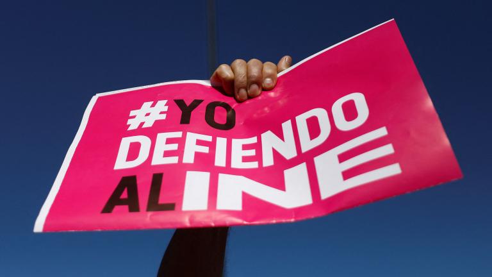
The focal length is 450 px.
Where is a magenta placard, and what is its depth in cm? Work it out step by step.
Location: (255, 145)
Edges: (53, 186), (434, 113)
Apparent size = sqrt((434 - 53)**2 + (186 - 113)**2) = 388 px
Actual size ~ 44.0 cm
Distance from the camera = focal length * actual size / apparent size = 450 * 44.0 / 388 = 51.0 cm
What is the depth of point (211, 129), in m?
0.569
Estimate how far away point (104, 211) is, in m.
0.472
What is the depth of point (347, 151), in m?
0.465
